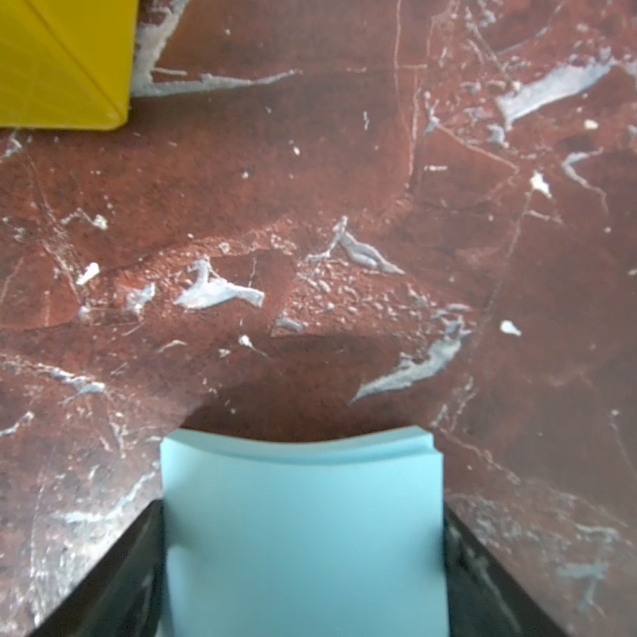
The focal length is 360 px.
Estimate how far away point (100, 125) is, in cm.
10.4
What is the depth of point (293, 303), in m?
0.10
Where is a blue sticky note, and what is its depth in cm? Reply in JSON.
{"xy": [251, 540], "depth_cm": 8.2}
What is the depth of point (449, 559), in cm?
8.5
